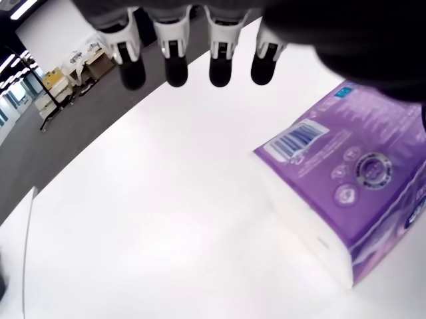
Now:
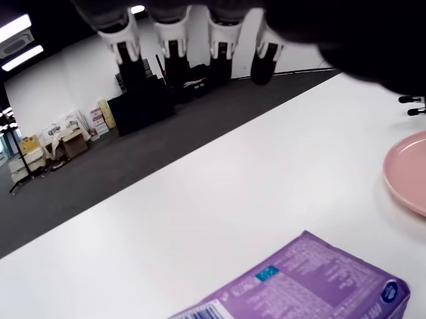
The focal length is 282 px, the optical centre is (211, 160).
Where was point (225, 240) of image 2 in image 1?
[285, 97]
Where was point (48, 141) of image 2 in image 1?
[71, 69]
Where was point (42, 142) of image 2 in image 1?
[65, 72]
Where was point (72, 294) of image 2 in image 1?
[140, 179]
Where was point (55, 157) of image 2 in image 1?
[81, 82]
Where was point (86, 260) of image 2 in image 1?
[147, 145]
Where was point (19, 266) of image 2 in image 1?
[74, 177]
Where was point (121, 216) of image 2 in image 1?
[175, 99]
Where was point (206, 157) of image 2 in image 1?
[246, 36]
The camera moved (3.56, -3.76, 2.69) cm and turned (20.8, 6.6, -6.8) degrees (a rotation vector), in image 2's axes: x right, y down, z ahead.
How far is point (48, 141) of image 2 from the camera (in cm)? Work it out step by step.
In image 1: (71, 69)
Lens distortion: too large to triangulate
Depth by eye ≈ 452.8 cm
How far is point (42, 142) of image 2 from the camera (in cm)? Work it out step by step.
In image 1: (65, 72)
Lens distortion: too large to triangulate
Depth by eye ≈ 450.6 cm
